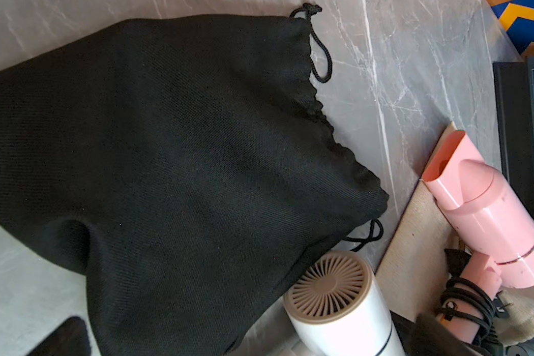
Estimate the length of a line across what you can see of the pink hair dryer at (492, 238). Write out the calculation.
Physical size ≈ 16.3 cm
Edges: (438, 149), (522, 288)
Apparent size = sqrt((522 - 438)^2 + (288 - 149)^2) = 162 px
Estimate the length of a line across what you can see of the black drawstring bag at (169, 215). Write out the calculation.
Physical size ≈ 17.9 cm
Edges: (97, 32), (224, 352)
Apparent size = sqrt((224 - 97)^2 + (352 - 32)^2) = 344 px
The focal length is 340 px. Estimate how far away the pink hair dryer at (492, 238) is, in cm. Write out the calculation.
Distance from the camera = focal length * physical size / apparent size = 340 * 16.3 / 162 = 34.2 cm
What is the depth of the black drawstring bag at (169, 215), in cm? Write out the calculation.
Distance from the camera = focal length * physical size / apparent size = 340 * 17.9 / 344 = 17.7 cm
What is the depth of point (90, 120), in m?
0.158
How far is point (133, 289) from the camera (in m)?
0.171
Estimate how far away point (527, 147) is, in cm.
44.0
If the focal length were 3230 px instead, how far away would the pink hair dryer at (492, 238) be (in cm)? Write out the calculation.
Distance from the camera = focal length * physical size / apparent size = 3230 * 16.3 / 162 = 325.0 cm
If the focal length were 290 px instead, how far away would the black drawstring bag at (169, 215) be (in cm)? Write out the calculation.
Distance from the camera = focal length * physical size / apparent size = 290 * 17.9 / 344 = 15.1 cm
